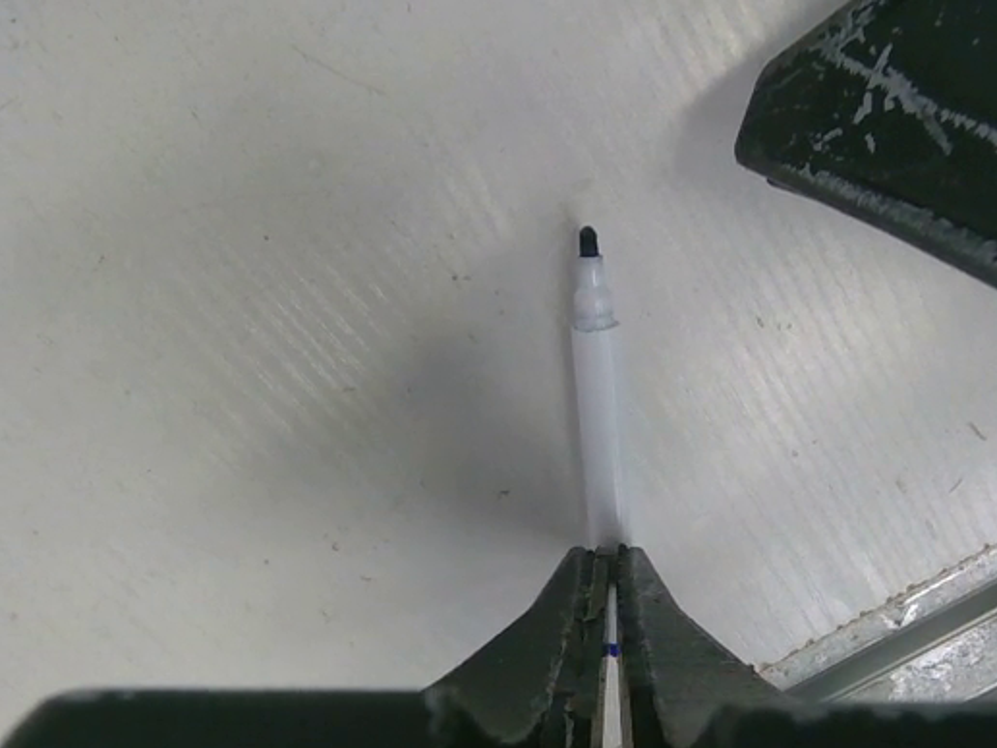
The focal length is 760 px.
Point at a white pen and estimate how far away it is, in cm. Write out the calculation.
Position in the image: (596, 329)
Edge pixels: (588, 226), (606, 545)
Span in the image = sqrt((606 - 588)^2 + (545 - 226)^2) = 320 px
Physical span ≈ 6.3 cm
Distance = focal length * physical span / span in the image = 760 * 6.3 / 320 = 15.0 cm
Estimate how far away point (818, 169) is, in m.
0.089
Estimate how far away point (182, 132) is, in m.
0.127
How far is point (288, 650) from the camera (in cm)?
16.8
